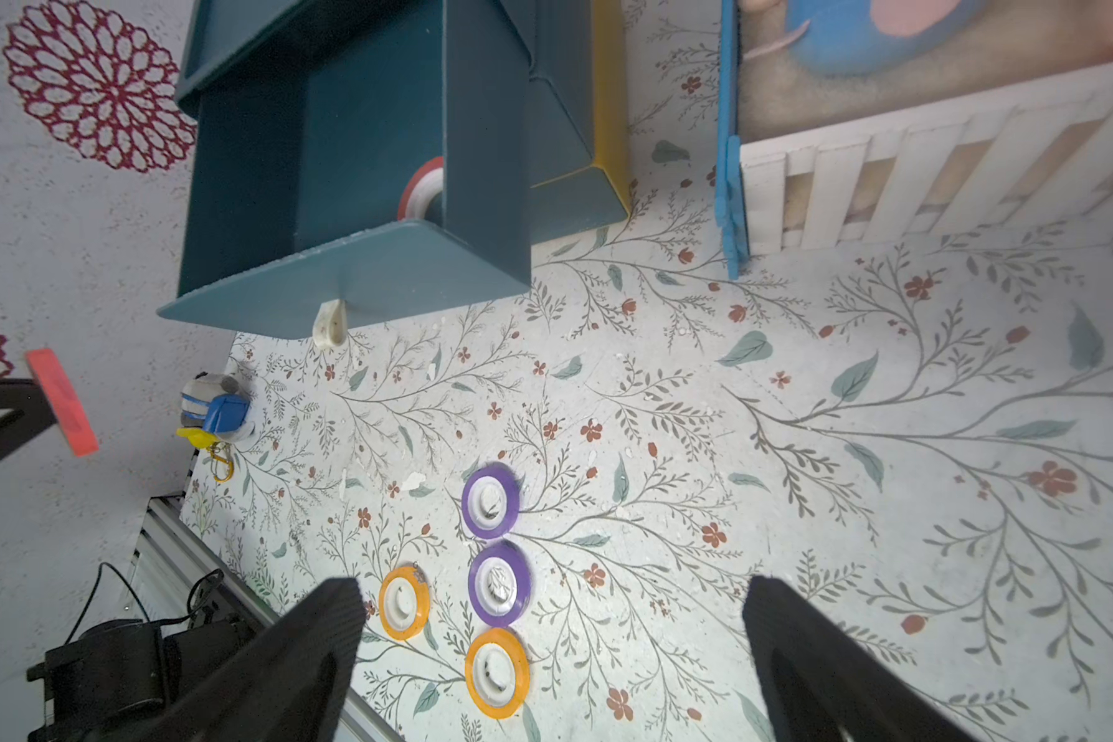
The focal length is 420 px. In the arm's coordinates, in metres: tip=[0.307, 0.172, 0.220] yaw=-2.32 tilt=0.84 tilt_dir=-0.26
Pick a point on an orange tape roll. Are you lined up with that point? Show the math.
Orange tape roll: at (497, 663)
Going straight down, the gripper lands at: (702, 526)
Offset right in the image: about -0.161 m
Offset up in the image: about -0.102 m
Image right, in the arm's axes = (cos(yaw), sin(yaw)) = (cos(-2.32), sin(-2.32)) = (-0.681, -0.732)
Image up, in the arm's axes = (-sin(yaw), cos(yaw)) = (0.732, -0.681)
Move = offset right * image right + offset up * image up = -0.161 * (-0.681, -0.732) + (-0.102) * (0.732, -0.681) = (0.035, 0.187) m
New position = tip + move = (0.307, 0.172) + (0.035, 0.187) = (0.342, 0.359) m
Length of the move = sqrt(0.035^2 + 0.187^2) = 0.190 m
Lined up (within 0.02 m)? 0.190 >= 0.02, so no
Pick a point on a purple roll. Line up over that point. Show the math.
Purple roll: at (501, 580)
Going straight down, the gripper lands at: (702, 526)
Offset right in the image: about -0.160 m
Offset up in the image: about -0.047 m
Image right, in the arm's axes = (cos(yaw), sin(yaw)) = (cos(-2.32), sin(-2.32)) = (-0.681, -0.732)
Image up, in the arm's axes = (-sin(yaw), cos(yaw)) = (0.732, -0.681)
Move = offset right * image right + offset up * image up = -0.160 * (-0.681, -0.732) + (-0.047) * (0.732, -0.681) = (0.075, 0.149) m
New position = tip + move = (0.307, 0.172) + (0.075, 0.149) = (0.382, 0.321) m
Length of the move = sqrt(0.075^2 + 0.149^2) = 0.167 m
Lined up to begin with (within 0.02 m)? 0.167 >= 0.02, so no
